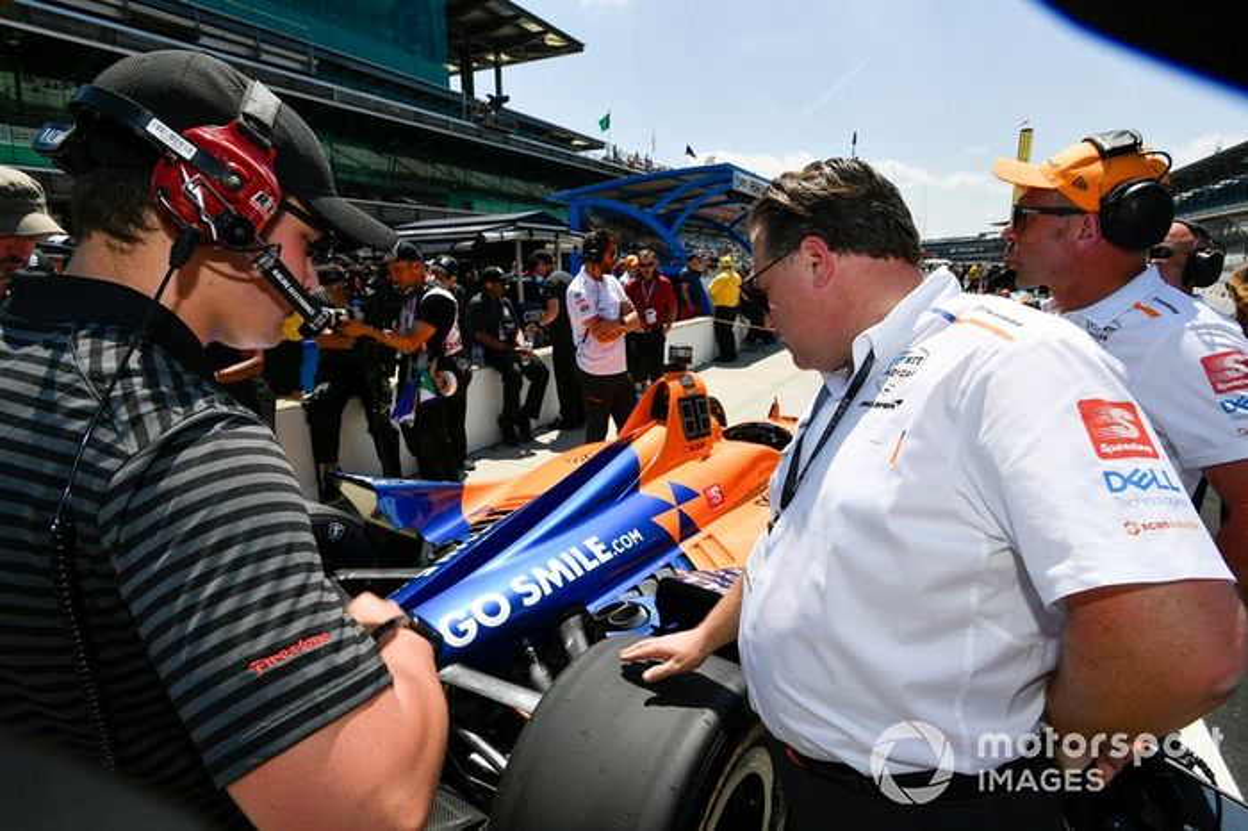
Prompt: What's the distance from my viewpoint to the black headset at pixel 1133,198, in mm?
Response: 1190

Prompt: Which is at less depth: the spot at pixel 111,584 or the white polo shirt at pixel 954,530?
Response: spot at pixel 111,584

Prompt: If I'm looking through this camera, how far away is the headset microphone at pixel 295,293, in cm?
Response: 73.7

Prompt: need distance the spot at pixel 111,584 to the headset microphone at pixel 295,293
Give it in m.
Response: 0.281

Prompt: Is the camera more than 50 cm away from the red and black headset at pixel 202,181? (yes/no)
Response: yes

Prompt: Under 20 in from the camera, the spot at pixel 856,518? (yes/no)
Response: no

